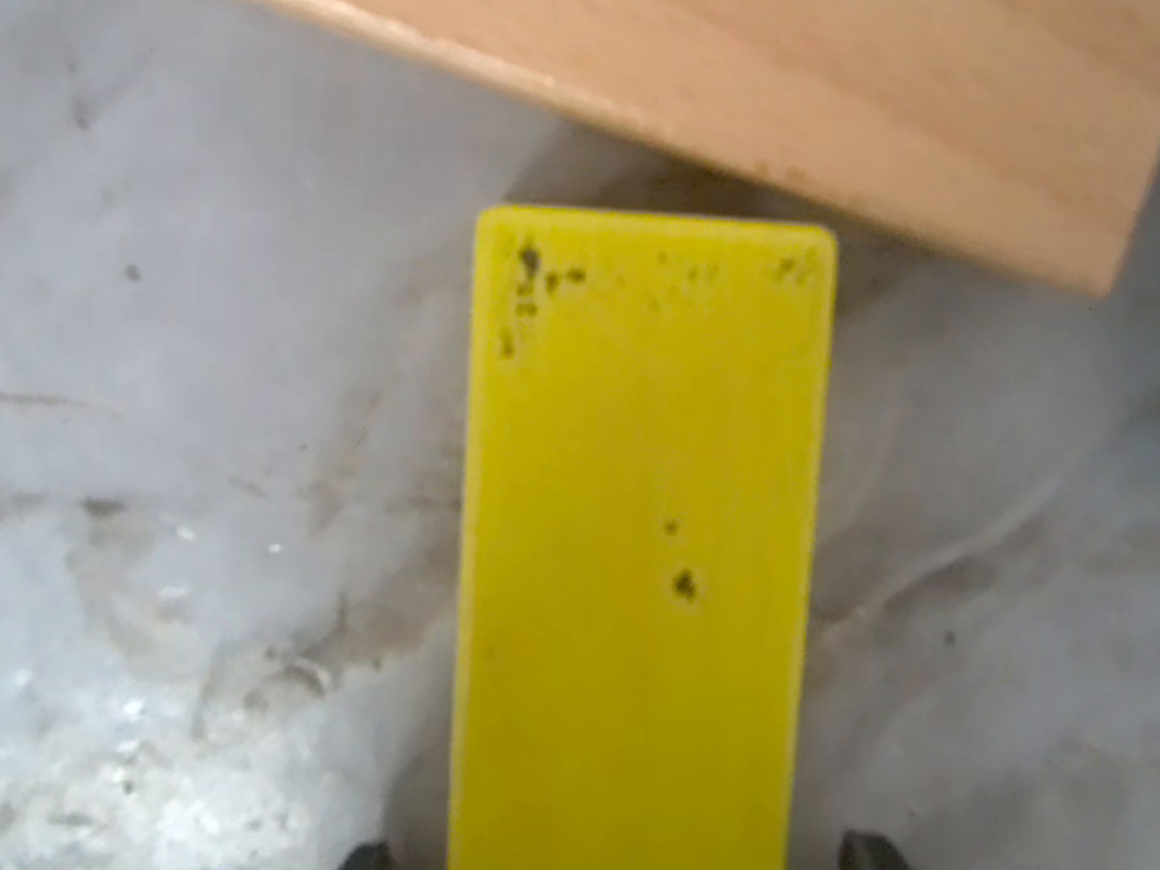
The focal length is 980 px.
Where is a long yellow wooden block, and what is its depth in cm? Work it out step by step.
Position in the image: (650, 330)
Endpoints: (456, 709), (794, 729)
Span in pixels = √((794 - 456)² + (729 - 709)²) = 339 px
Physical span ≈ 2.6 cm
Depth = focal length × physical span / span in pixels = 980 × 2.6 / 339 = 7.5 cm
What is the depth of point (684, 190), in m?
0.090
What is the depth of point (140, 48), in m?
0.086
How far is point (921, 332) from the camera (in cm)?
9.1
